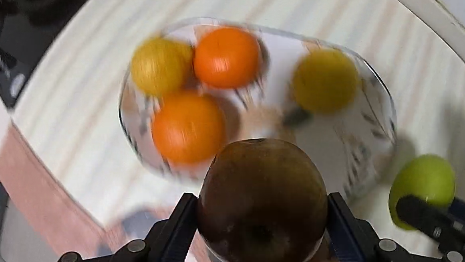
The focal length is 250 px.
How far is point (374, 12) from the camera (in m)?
0.290
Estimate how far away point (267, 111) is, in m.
0.242
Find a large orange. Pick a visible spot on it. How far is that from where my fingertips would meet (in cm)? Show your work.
Where the fingertips would meet: pixel (259, 196), depth ≈ 13.1 cm
Large orange: pixel (228, 53), depth ≈ 19.7 cm
Forward = object depth - fingertip depth = 19.7 - 13.1 = 6.6 cm
Right of the fingertips ≈ -2.6 cm
Down from the fingertips ≈ -10.0 cm
Straight-line distance = √(forward² + right² + down²) = √(6.6² + (-2.6)² + (-10.0)²) = 12.3 cm
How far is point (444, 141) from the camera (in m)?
0.270
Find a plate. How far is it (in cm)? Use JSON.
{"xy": [350, 144], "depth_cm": 24.4}
